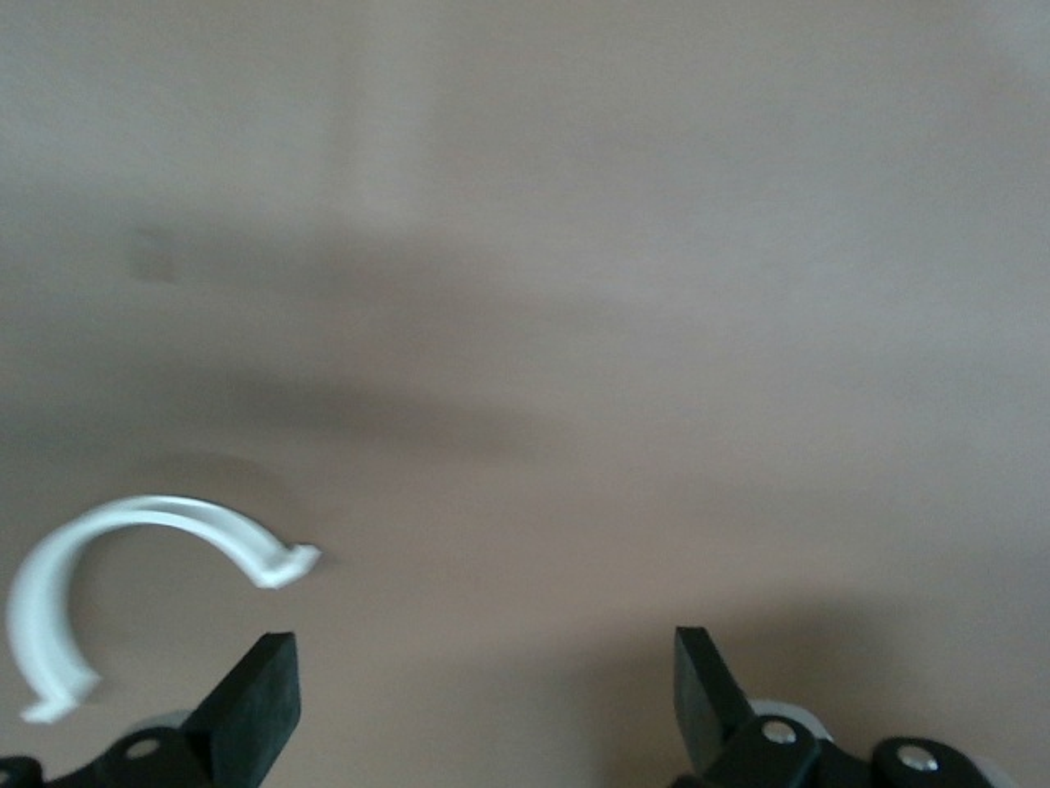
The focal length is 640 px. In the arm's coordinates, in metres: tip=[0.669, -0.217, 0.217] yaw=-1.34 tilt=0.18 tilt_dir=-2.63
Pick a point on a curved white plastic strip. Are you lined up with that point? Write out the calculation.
Curved white plastic strip: at (50, 657)
Going straight down, the gripper lands at: (493, 407)
Error right in the image ≈ -0.281 m
Error up in the image ≈ -0.146 m
Image right, in the arm's axes = (cos(yaw), sin(yaw)) = (cos(-1.34), sin(-1.34)) = (0.229, -0.973)
Image up, in the arm's axes = (-sin(yaw), cos(yaw)) = (0.973, 0.229)
Move = error right * image right + error up * image up = -0.281 * (0.229, -0.973) + (-0.146) * (0.973, 0.229) = (-0.206, 0.240) m
Target = tip + move = (0.669, -0.217) + (-0.206, 0.240) = (0.463, 0.023) m
Length of the move = sqrt((-0.206)^2 + 0.240^2) = 0.316 m
Lined up (within 0.02 m)? 0.316 >= 0.02, so no
